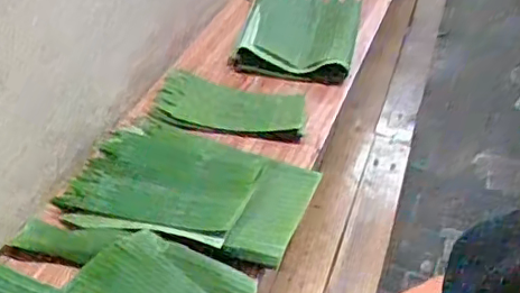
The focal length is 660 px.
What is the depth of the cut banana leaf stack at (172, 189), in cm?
91.4
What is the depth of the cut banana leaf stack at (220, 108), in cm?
105.8
